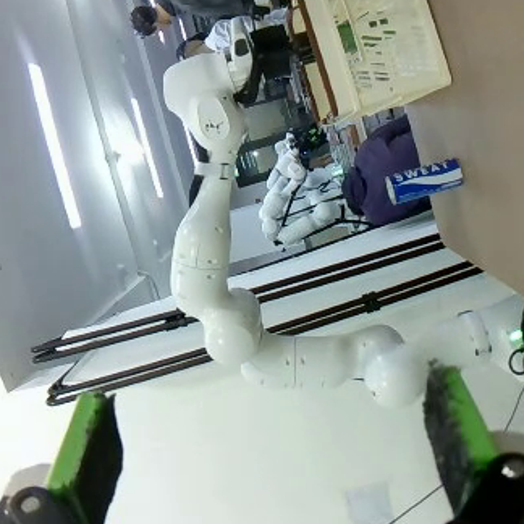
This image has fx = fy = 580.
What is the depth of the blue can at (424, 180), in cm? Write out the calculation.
Physical size ≈ 13.5 cm
Edges: (389, 192), (460, 169)
Size in the image = √((460 − 389)² + (192 − 169)²) = 75 px
Depth = focal length × physical size / size in the image = 580 × 13.5 / 75 = 104.4 cm
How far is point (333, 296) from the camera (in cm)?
188.8
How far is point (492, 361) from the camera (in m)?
1.12
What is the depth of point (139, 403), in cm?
192.3
